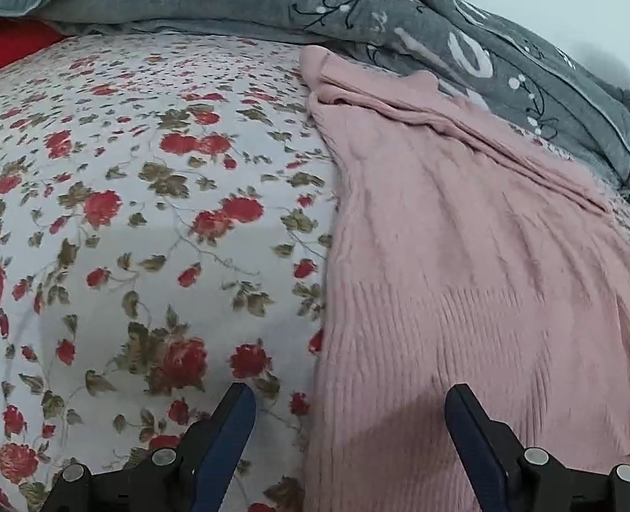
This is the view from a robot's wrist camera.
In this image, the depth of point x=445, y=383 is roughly 116 millimetres.
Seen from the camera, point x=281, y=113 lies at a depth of 237 millimetres.
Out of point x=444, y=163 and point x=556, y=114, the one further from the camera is point x=556, y=114.
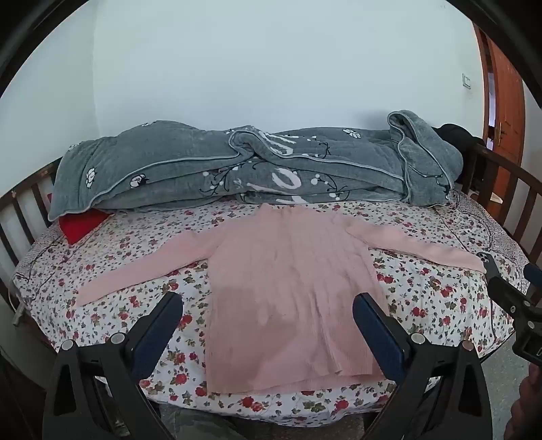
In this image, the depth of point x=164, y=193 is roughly 647 millimetres.
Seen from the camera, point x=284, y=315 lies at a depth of 343 millimetres.
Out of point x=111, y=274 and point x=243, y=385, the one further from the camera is point x=111, y=274.
